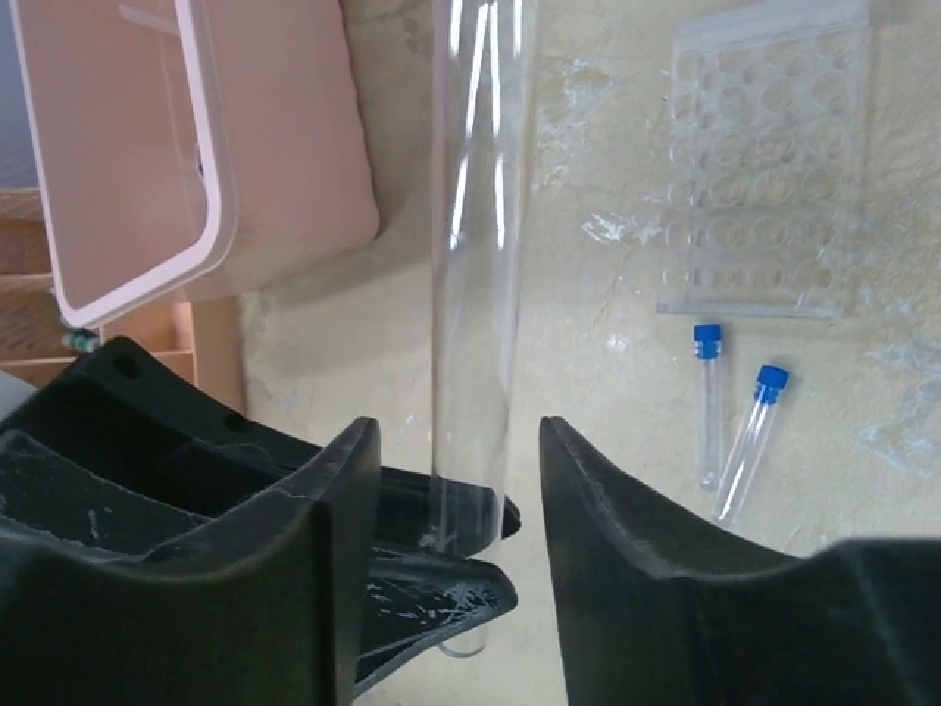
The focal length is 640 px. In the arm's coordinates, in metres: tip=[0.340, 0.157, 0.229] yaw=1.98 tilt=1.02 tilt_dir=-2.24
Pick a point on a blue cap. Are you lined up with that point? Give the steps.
Blue cap: pixel (772, 375)
Going straight down, the gripper lands at: (480, 424)
Offset right in the picture ≈ 0.022 m
Offset up in the picture ≈ 0.001 m
Picture right, in the arm's axes = (cos(yaw), sin(yaw)) = (cos(1.98), sin(1.98)) = (-0.398, 0.917)
Picture up, in the arm's axes = (-sin(yaw), cos(yaw)) = (-0.917, -0.398)
Move = offset right * picture right + offset up * picture up = 0.022 * (-0.398, 0.917) + 0.001 * (-0.917, -0.398) = (-0.010, 0.020) m
Target = tip + move = (0.340, 0.157) + (-0.010, 0.020) = (0.330, 0.177) m
Length of the move = sqrt((-0.010)^2 + 0.020^2) = 0.022 m
Lined up (within 0.02 m)? 0.022 >= 0.02, so no
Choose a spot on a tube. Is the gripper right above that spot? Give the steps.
Tube: pixel (482, 28)
Going straight down, the gripper lands at: (480, 424)
Offset right in the picture ≈ 0.011 m
Offset up in the picture ≈ 0.086 m
Picture right, in the arm's axes = (cos(yaw), sin(yaw)) = (cos(1.98), sin(1.98)) = (-0.398, 0.917)
Picture up, in the arm's axes = (-sin(yaw), cos(yaw)) = (-0.917, -0.398)
Move = offset right * picture right + offset up * picture up = 0.011 * (-0.398, 0.917) + 0.086 * (-0.917, -0.398) = (-0.083, -0.024) m
Target = tip + move = (0.340, 0.157) + (-0.083, -0.024) = (0.257, 0.133) m
Length of the move = sqrt((-0.083)^2 + (-0.024)^2) = 0.086 m
Lined up (within 0.02 m)? 0.086 >= 0.02, so no
